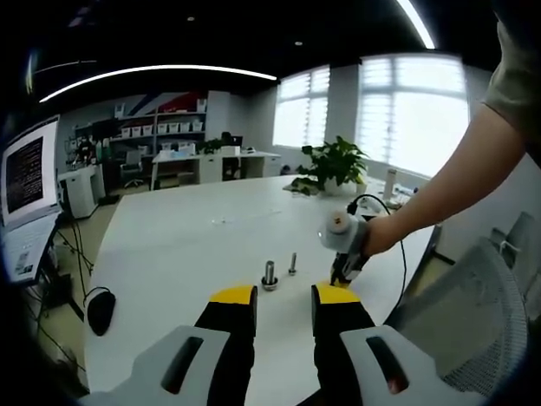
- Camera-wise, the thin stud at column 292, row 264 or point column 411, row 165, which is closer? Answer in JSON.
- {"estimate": "thin stud at column 292, row 264"}
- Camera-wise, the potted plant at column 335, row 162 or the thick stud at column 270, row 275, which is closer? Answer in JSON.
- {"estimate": "thick stud"}
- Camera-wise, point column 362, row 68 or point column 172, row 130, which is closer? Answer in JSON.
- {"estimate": "point column 362, row 68"}
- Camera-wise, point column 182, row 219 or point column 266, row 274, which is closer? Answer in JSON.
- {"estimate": "point column 266, row 274"}
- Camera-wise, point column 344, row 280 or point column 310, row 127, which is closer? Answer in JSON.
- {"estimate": "point column 344, row 280"}
